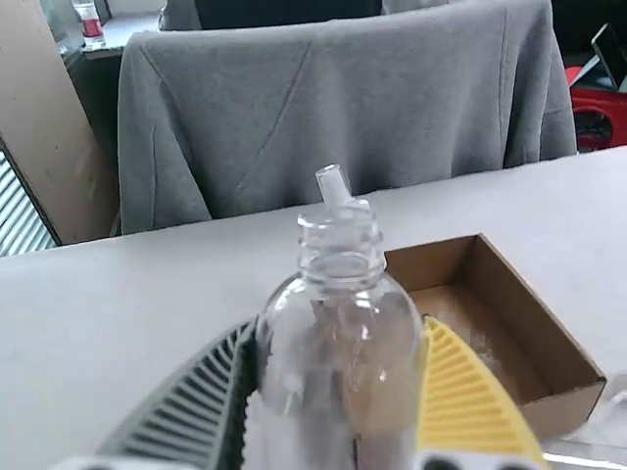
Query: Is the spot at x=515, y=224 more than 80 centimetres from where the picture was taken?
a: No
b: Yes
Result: a: No
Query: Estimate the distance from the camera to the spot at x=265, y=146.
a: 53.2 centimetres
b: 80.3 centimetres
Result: a: 53.2 centimetres
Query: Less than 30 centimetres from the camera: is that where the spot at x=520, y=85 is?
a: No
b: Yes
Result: a: No
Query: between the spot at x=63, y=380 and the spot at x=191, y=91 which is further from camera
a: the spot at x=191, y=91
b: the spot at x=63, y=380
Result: a: the spot at x=191, y=91
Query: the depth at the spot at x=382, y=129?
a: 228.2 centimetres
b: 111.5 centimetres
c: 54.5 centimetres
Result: c: 54.5 centimetres
